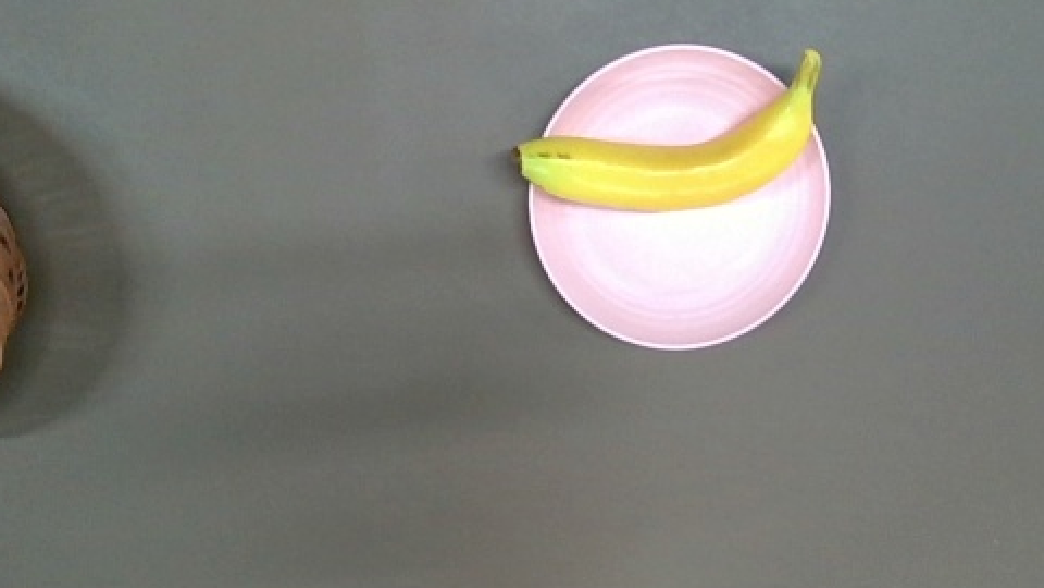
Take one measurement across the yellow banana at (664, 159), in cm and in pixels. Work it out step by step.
Physical size: about 16.8 cm
Opposite edges: (554, 195), (813, 111)
Size in the image = sqrt((813 - 554)^2 + (195 - 111)^2) = 272 px
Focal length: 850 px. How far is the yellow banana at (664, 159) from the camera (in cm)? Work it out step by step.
Distance = focal length * physical size / size in the image = 850 * 16.8 / 272 = 52.5 cm
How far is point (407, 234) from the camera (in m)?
0.57
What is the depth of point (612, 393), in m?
0.61
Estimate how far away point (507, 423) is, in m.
0.61
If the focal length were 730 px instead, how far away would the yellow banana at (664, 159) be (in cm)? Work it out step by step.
Distance = focal length * physical size / size in the image = 730 * 16.8 / 272 = 45.1 cm
